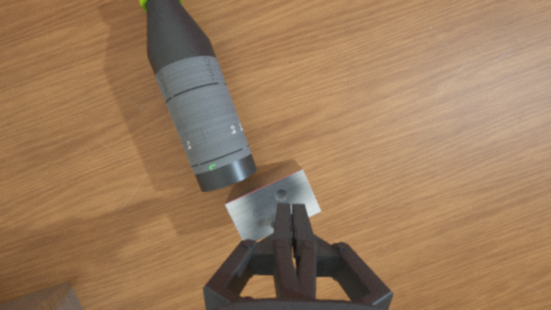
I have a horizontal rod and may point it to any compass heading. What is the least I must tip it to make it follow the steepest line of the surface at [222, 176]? 2°
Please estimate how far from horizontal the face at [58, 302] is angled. 90°
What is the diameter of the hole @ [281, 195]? 1 cm
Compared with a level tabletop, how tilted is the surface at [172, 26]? 24°
